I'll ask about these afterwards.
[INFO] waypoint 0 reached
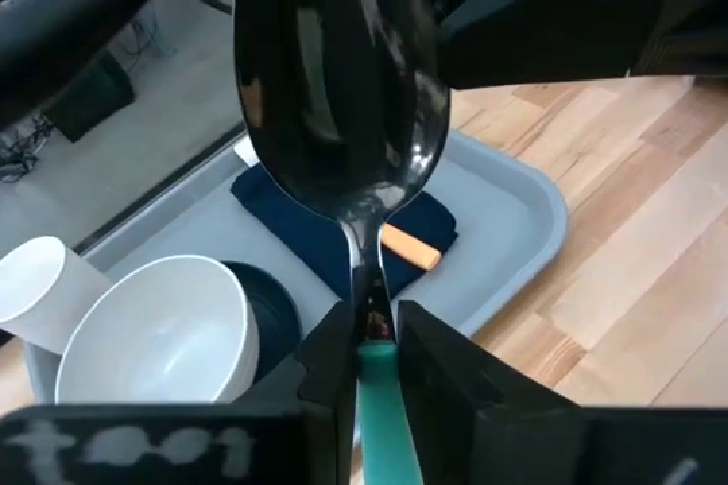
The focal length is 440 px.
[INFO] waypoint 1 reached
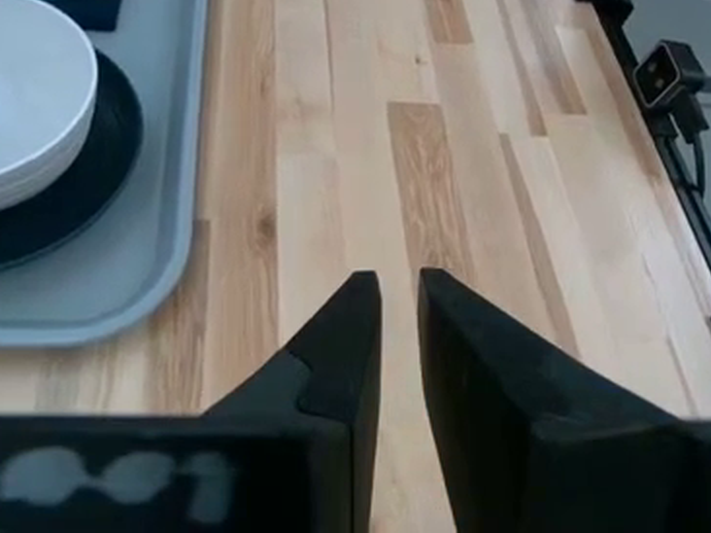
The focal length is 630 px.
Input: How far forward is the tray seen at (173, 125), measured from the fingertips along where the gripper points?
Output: 338 mm
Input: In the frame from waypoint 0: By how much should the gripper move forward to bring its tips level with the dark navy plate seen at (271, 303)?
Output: 222 mm
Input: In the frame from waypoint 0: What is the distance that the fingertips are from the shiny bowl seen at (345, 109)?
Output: 52 mm
